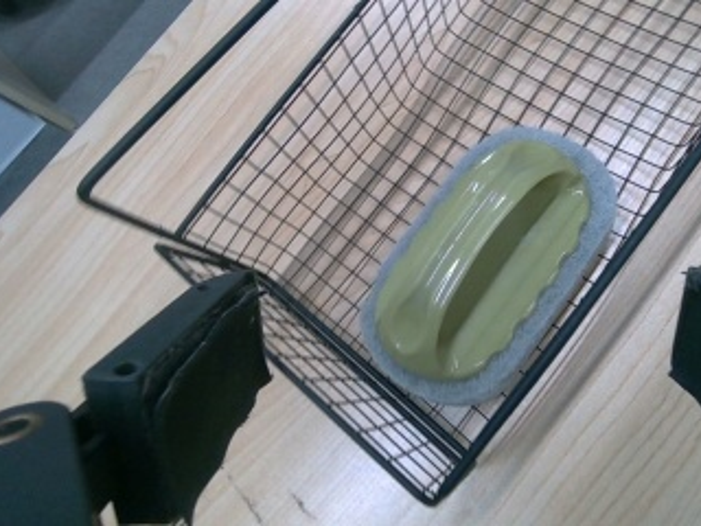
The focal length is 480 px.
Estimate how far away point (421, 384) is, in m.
0.199
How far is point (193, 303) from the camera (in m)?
0.077
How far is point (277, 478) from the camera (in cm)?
23.6
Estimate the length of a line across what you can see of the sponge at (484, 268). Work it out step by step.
Actual span ≈ 13.4 cm
Edges: (402, 387), (572, 143)
Apparent span = √((572 - 402)² + (387 - 143)²) = 297 px
